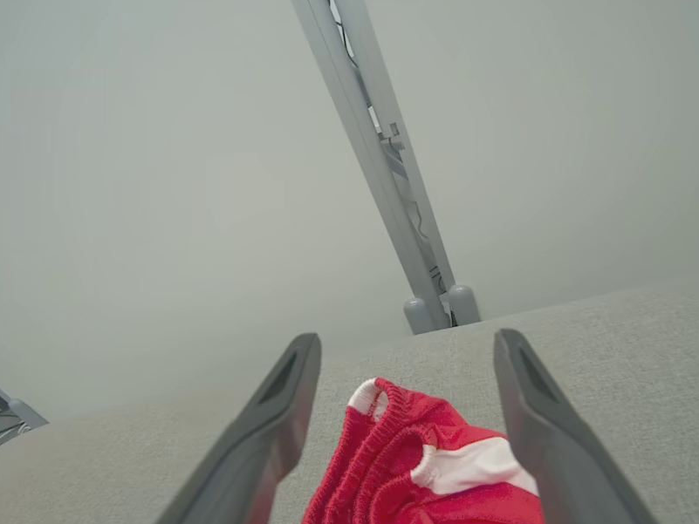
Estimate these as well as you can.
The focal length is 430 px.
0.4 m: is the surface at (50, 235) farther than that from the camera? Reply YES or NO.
YES.
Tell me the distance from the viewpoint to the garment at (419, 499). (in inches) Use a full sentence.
Seen from the camera, the garment at (419, 499) lies at a depth of 8.2 in.
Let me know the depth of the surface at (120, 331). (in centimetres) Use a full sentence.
The distance between the lens and the surface at (120, 331) is 84.6 cm.
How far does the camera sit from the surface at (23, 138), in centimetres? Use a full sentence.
The surface at (23, 138) sits 67.3 cm from the camera.
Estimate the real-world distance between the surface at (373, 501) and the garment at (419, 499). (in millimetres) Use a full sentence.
A straight line from the surface at (373, 501) to the garment at (419, 499) would be 25 mm long.
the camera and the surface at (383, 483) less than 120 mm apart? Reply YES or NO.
NO.
